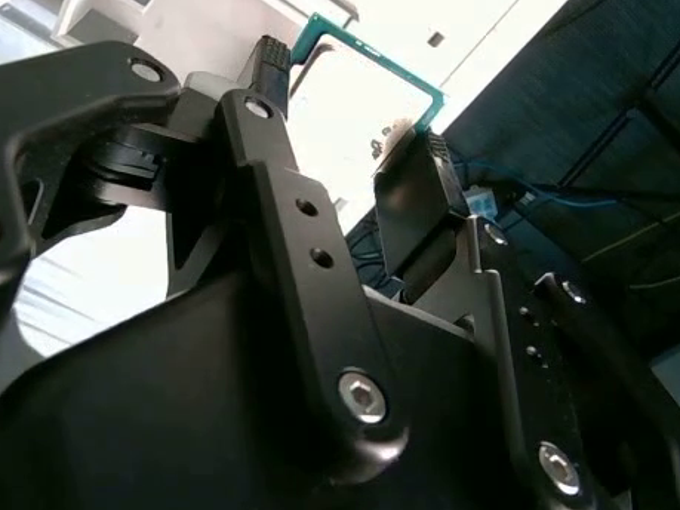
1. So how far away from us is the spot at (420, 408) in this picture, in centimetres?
8.3
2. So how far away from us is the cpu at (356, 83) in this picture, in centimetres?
14.5
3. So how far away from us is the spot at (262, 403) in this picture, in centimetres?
7.0
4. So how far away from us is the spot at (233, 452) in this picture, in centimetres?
6.3
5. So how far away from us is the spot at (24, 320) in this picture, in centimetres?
45.8
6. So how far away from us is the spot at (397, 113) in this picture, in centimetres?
15.0
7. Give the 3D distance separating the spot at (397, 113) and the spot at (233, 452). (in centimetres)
10.7
